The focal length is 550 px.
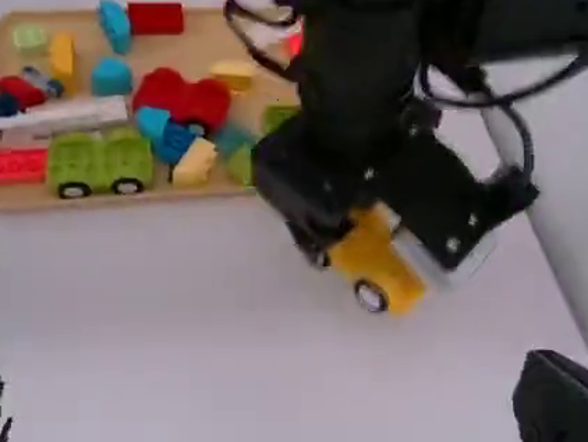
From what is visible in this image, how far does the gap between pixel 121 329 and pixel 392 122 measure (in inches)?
11.50

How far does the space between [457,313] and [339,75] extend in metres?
0.333

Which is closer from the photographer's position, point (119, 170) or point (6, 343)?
point (6, 343)

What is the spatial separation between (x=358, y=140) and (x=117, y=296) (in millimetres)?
278

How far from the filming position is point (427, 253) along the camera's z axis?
0.964ft

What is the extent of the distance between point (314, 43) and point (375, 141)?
2.60 inches

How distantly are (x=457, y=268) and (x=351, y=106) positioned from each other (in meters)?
0.100

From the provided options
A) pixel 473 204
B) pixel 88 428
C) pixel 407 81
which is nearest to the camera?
pixel 407 81

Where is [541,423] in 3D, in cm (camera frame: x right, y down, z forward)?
(4.0, 3.2, 9.3)

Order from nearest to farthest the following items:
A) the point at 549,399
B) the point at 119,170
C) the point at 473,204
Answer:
the point at 549,399
the point at 473,204
the point at 119,170

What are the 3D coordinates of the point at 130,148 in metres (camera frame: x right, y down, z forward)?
(-0.155, -0.069, 0.506)

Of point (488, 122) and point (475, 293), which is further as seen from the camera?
point (488, 122)

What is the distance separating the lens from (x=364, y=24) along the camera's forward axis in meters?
0.221

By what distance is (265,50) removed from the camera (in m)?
0.637

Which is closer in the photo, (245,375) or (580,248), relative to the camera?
(245,375)

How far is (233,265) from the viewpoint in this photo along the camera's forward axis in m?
0.497

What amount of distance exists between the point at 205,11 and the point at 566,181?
0.448m

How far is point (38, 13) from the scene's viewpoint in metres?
0.598

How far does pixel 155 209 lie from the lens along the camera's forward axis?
510mm

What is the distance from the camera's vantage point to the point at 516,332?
517 mm

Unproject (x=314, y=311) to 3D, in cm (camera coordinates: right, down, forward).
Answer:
(1.7, 7.9, 48.9)

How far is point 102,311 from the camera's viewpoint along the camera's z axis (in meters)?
0.453

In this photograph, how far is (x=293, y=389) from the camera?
0.452m
